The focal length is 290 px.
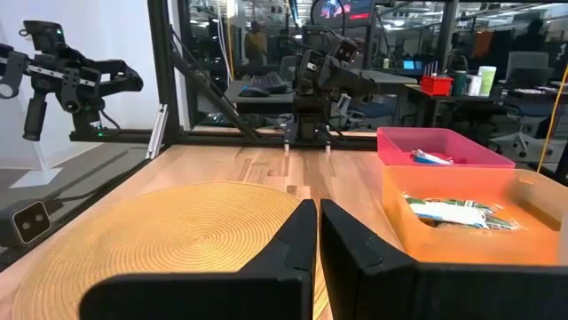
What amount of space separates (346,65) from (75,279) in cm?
55.3

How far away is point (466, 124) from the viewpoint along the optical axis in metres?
2.935

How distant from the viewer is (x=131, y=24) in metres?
3.079

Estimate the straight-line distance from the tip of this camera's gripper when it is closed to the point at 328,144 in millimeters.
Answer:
660

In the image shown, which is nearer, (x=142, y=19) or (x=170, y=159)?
(x=170, y=159)

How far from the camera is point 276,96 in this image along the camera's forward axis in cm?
119.3

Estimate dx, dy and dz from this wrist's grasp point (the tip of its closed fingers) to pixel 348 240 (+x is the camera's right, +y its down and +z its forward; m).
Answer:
(0.004, 0.001, -0.040)

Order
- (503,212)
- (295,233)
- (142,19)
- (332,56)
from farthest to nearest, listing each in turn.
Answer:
(142,19), (332,56), (503,212), (295,233)

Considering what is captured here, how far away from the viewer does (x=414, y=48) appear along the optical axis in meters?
3.262

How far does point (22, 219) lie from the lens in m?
0.354

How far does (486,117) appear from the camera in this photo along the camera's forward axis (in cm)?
289.5

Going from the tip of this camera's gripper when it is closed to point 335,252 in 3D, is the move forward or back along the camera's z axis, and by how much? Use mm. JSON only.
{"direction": "back", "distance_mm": 34}

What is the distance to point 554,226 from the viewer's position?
16.42 inches

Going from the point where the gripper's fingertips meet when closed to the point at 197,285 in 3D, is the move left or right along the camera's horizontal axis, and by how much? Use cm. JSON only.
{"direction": "left", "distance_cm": 2.1}

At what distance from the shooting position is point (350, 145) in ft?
2.563

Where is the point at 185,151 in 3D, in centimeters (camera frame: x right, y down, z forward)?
(-26.1, -2.4, 74.3)

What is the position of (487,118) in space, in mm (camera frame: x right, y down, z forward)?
(2054, -431, 2896)

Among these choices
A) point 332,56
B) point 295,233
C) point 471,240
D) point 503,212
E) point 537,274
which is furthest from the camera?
point 332,56

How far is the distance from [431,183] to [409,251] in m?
0.172

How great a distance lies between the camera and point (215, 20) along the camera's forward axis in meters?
3.359

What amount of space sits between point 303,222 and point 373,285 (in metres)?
0.032

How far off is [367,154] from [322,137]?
12.7cm

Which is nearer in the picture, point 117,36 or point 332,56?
point 332,56

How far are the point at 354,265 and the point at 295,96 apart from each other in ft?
2.249

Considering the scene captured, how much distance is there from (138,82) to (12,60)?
46.4 cm

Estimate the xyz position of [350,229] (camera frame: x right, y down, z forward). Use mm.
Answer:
(17, 18, 76)

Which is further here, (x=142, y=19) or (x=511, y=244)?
(x=142, y=19)
